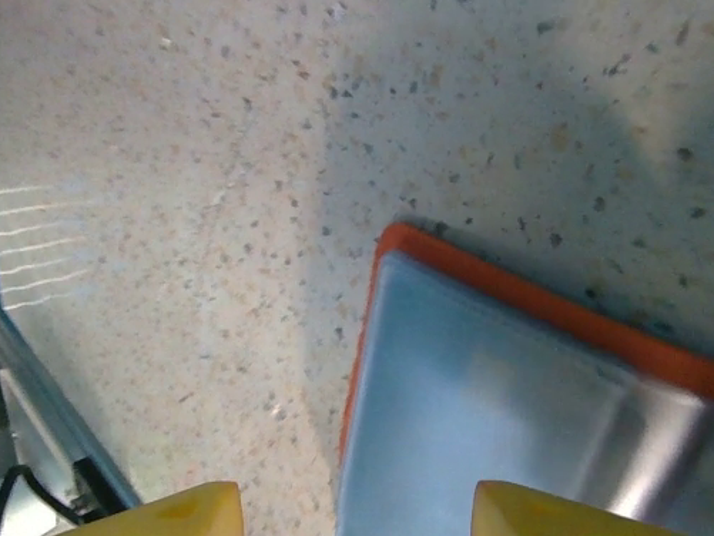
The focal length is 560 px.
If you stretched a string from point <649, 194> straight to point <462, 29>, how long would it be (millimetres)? about 43 millimetres
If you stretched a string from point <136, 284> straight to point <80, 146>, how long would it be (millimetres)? about 65 millimetres
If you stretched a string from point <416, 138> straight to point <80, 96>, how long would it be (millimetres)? about 174 millimetres
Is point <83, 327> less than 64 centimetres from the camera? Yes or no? yes
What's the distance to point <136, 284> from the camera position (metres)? about 0.231 metres
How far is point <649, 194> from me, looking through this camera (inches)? about 3.3 inches
